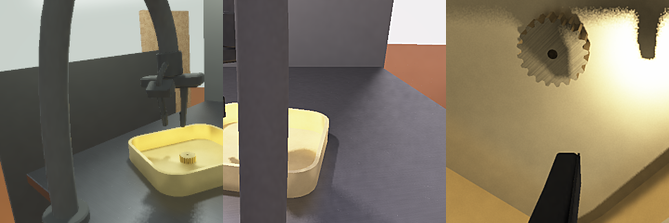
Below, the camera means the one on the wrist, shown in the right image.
- Is the gear located at (559, 40) at a shallower depth than the bin located at (619, 114)? Answer yes or no.
- Yes.
- distance from camera to the spot at pixel (598, 15), in centimeters? Answer in a sentence.
- The depth of the spot at pixel (598, 15) is 19cm.
- Checking: how far is the spot at pixel (614, 1) from my camera right now, in centimeters? Answer in a sentence.
- The distance between the lens and the spot at pixel (614, 1) is 18cm.
- Give the 3D distance separating the gear located at (559, 40) and the bin located at (619, 114). I need it in centimeters. Answer in a sentence.
- The segment joining the gear located at (559, 40) and the bin located at (619, 114) has a length of 7cm.
